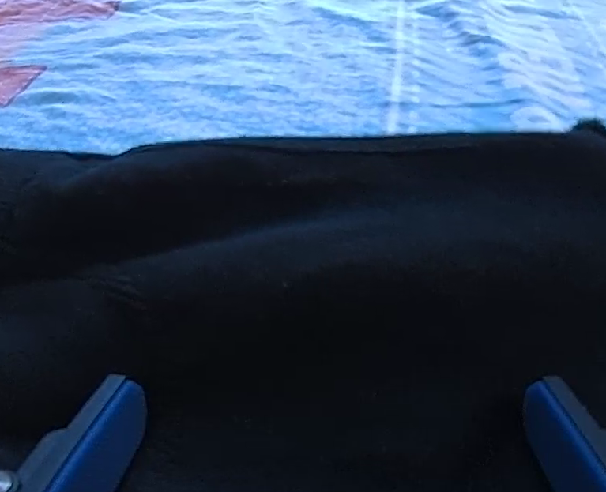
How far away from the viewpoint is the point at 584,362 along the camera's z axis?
0.346 ft

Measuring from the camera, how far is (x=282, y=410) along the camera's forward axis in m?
0.108

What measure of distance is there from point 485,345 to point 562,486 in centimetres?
4.0

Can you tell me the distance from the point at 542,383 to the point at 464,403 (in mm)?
19

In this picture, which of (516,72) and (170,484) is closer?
(170,484)

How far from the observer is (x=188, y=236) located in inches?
5.31

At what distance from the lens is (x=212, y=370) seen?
11.1 centimetres

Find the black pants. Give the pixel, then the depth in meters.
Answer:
(346, 324), 0.114 meters

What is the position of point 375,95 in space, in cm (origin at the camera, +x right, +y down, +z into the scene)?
(3.2, -6.7, 20.5)

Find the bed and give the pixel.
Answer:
[266,40]

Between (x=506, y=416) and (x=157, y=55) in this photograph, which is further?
(x=157, y=55)

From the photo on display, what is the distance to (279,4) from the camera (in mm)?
282

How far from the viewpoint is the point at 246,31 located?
25.7 cm

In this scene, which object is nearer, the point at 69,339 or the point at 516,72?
the point at 69,339

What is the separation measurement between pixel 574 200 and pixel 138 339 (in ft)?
0.428

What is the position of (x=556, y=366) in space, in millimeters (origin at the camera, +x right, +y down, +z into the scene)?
(63, 30, 106)

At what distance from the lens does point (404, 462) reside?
9.9 cm

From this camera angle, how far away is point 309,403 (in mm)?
108

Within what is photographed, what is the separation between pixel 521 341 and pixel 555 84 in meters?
0.154
